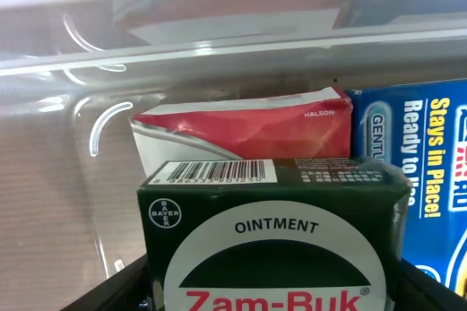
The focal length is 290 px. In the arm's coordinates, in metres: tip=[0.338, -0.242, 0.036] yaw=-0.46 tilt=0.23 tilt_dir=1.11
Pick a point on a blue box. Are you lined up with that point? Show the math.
Blue box: at (457, 180)
Where the gripper would land: (258, 265)
Gap right in the image ≈ 0.067 m
Gap up in the image ≈ 0.027 m
Image right, in the arm's axes = (cos(yaw), sin(yaw)) = (cos(-0.46), sin(-0.46)) = (0.896, -0.444)
Image up, in the arm's axes = (-sin(yaw), cos(yaw)) = (0.444, 0.896)
Move = gap right × image right + gap up × image up = 0.067 × (0.896, -0.444) + 0.027 × (0.444, 0.896) = (0.072, -0.006) m
New position = tip + move = (0.338, -0.242) + (0.072, -0.006) = (0.410, -0.248) m
Length of the move = √(0.072² + (-0.006)²) = 0.072 m
Lined up (within 0.02 m)? 0.072 ≥ 0.02, so no
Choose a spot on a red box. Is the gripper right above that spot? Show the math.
Red box: at (243, 130)
Where the gripper would land: (258, 265)
Gap right in the image ≈ -0.005 m
Gap up in the image ≈ 0.043 m
Image right, in the arm's axes = (cos(yaw), sin(yaw)) = (cos(-0.46), sin(-0.46)) = (0.896, -0.444)
Image up, in the arm's axes = (-sin(yaw), cos(yaw)) = (0.444, 0.896)
Move = gap right × image right + gap up × image up = -0.005 × (0.896, -0.444) + 0.043 × (0.444, 0.896) = (0.015, 0.041) m
New position = tip + move = (0.338, -0.242) + (0.015, 0.041) = (0.353, -0.201) m
Length of the move = √(0.015² + 0.041²) = 0.044 m
Lined up (within 0.02 m)? 0.044 ≥ 0.02, so no
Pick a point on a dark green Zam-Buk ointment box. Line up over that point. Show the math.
Dark green Zam-Buk ointment box: at (273, 242)
Where the gripper would land: (258, 265)
Gap right in the image ≈ 0.004 m
Gap up in the image ≈ 0.021 m
Image right, in the arm's axes = (cos(yaw), sin(yaw)) = (cos(-0.46), sin(-0.46)) = (0.896, -0.444)
Image up, in the arm's axes = (-sin(yaw), cos(yaw)) = (0.444, 0.896)
Move = gap right × image right + gap up × image up = 0.004 × (0.896, -0.444) + 0.021 × (0.444, 0.896) = (0.013, 0.017) m
New position = tip + move = (0.338, -0.242) + (0.013, 0.017) = (0.351, -0.225) m
Length of the move = √(0.013² + 0.017²) = 0.021 m
Lined up already (within 0.02 m)? 0.021 ≥ 0.02, so no
